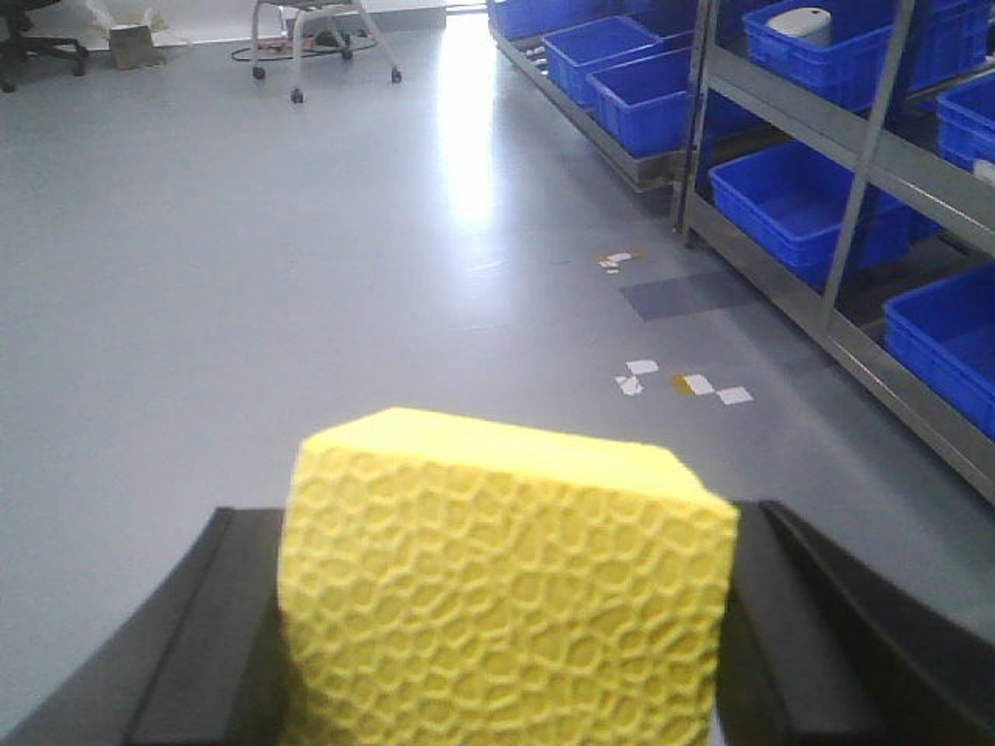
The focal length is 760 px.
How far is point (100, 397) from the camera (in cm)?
177.8
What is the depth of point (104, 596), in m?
1.332
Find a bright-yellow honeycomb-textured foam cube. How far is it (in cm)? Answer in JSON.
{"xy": [495, 583], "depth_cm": 8.7}
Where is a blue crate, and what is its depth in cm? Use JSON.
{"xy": [938, 325], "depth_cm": 154.5}
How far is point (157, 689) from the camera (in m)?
0.073
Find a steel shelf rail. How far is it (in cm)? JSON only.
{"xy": [882, 159], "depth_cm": 145.7}
